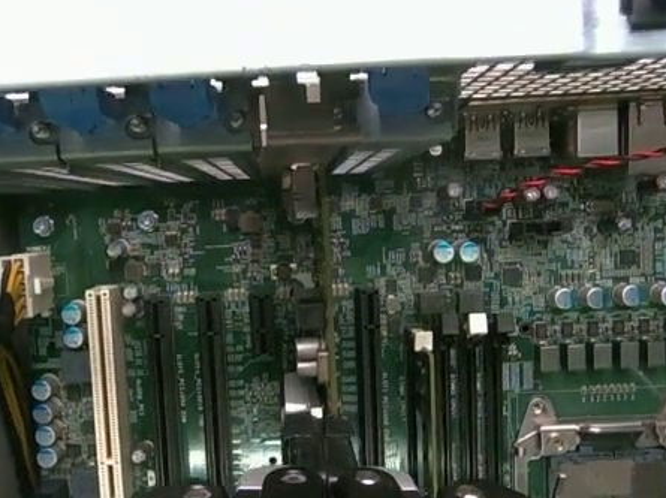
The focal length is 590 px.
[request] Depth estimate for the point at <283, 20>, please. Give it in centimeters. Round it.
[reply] 8
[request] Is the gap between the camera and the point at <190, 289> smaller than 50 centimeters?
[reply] yes
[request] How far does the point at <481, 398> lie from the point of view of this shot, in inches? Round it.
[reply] 9
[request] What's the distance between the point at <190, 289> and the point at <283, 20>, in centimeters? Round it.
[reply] 16
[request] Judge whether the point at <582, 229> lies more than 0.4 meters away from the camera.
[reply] no
